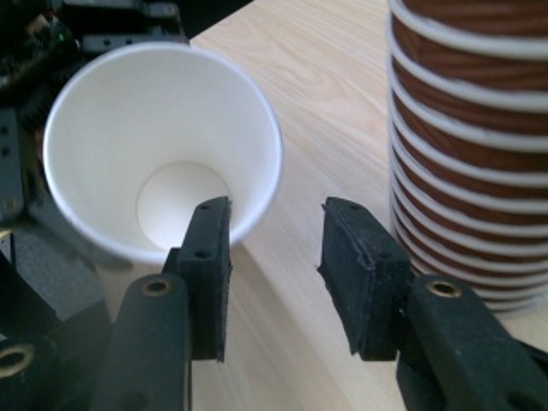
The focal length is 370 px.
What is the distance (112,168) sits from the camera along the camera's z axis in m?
0.157

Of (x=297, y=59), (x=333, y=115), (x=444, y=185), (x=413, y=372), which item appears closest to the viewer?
(x=413, y=372)

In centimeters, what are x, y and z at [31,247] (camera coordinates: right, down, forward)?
(-90.8, 15.8, 132.2)

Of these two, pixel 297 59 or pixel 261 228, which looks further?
pixel 297 59

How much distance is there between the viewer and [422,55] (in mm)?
105

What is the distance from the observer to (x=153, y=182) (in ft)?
0.587

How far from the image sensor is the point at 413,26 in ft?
0.338

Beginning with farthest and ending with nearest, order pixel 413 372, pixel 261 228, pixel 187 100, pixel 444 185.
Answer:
pixel 261 228
pixel 187 100
pixel 444 185
pixel 413 372

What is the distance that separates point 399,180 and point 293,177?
132mm

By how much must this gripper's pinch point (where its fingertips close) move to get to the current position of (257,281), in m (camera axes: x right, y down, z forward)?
(-0.011, 0.044, 0.135)

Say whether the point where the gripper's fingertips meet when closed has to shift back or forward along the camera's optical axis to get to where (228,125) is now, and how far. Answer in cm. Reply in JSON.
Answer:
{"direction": "forward", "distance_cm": 5.0}

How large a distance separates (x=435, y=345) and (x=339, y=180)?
8.85 inches

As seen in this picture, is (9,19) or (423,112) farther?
(9,19)

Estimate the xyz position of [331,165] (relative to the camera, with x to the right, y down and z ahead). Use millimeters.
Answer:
(43, -31, 289)

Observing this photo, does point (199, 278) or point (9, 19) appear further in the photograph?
point (9, 19)

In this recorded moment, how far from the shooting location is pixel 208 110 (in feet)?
0.532

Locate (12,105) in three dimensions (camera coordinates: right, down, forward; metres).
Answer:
(-0.111, -0.043, 0.148)

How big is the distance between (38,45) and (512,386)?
0.189 metres

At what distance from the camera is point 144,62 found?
0.144 meters

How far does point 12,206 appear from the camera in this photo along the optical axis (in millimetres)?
129

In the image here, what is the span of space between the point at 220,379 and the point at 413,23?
0.202 m

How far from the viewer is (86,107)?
139mm

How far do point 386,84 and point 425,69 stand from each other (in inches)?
9.14

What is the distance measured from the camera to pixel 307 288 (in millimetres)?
237

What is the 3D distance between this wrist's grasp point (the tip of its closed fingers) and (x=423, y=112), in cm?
5.9

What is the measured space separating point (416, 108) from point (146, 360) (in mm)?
107

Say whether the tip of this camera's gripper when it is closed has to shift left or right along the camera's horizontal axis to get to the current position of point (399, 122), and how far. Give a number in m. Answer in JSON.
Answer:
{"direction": "right", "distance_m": 0.045}
